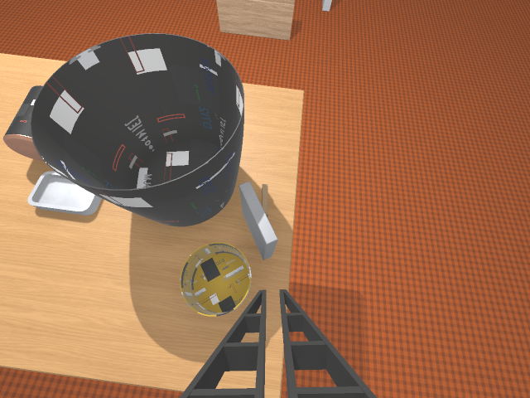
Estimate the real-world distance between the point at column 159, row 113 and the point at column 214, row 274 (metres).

About 0.277 m.

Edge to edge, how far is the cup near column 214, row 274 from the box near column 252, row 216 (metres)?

About 0.025 m.

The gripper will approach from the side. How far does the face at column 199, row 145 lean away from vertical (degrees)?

About 90°.

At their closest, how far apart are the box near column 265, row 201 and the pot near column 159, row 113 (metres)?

About 0.042 m.

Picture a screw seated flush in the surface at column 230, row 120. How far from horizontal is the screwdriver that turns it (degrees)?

About 7°.

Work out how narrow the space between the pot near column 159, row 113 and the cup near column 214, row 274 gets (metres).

About 0.045 m.

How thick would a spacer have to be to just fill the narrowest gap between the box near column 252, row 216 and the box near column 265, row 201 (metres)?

About 0.011 m.

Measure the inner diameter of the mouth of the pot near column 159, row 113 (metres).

About 0.216 m.

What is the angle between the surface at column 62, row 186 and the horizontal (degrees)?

About 0°.

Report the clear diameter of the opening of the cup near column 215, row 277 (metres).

About 0.084 m.

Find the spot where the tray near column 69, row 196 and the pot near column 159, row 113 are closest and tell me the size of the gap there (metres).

About 0.045 m.

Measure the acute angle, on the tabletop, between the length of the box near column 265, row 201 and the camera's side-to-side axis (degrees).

About 89°.

